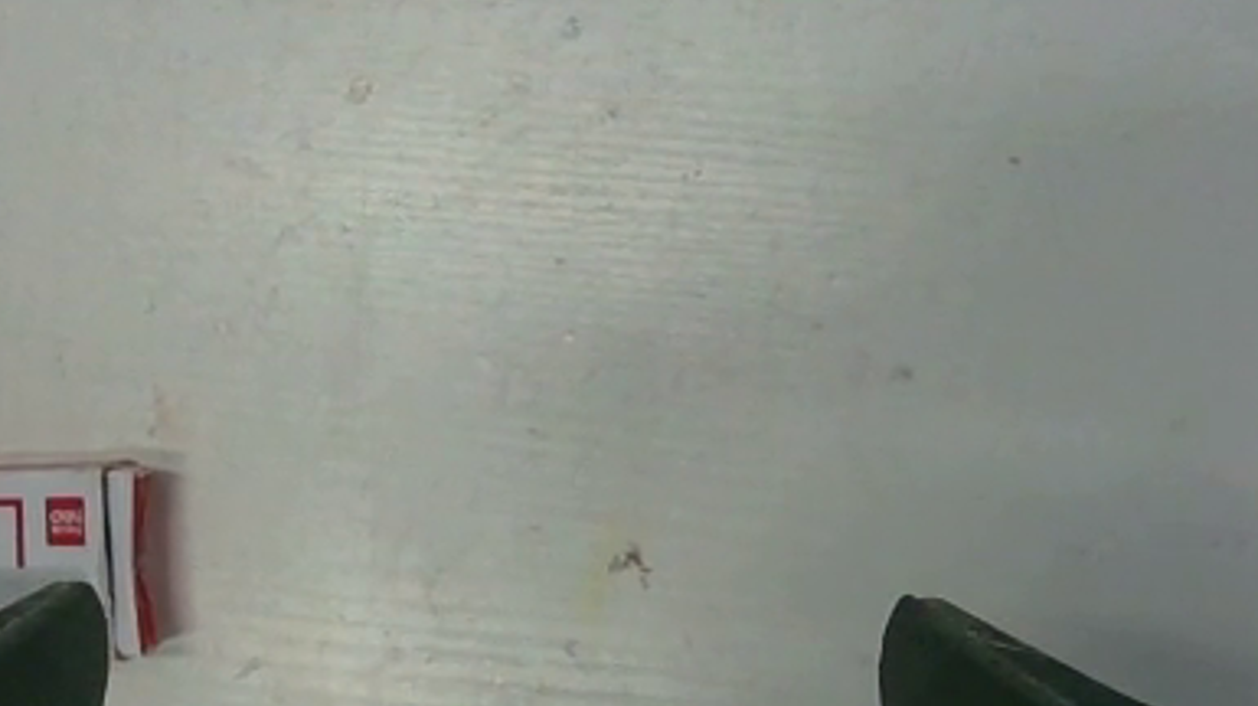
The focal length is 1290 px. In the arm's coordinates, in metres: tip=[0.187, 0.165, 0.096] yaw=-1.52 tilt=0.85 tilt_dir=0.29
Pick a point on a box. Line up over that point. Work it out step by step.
Box: pixel (1, 554)
Where the gripper would land: (628, 531)
Error right in the picture ≈ -0.128 m
Error up in the picture ≈ -0.008 m
Picture right, in the arm's axes = (cos(yaw), sin(yaw)) = (cos(-1.52), sin(-1.52)) = (0.051, -0.999)
Picture up, in the arm's axes = (-sin(yaw), cos(yaw)) = (0.999, 0.051)
Move = error right · picture right + error up · picture up = -0.128 · (0.051, -0.999) + (-0.008) · (0.999, 0.051) = (-0.015, 0.127) m
Target = tip + move = (0.187, 0.165) + (-0.015, 0.127) = (0.172, 0.292) m
Length of the move = √((-0.015)² + 0.127²) = 0.128 m
Lined up to begin with (within 0.02 m)? 0.128 ≥ 0.02, so no
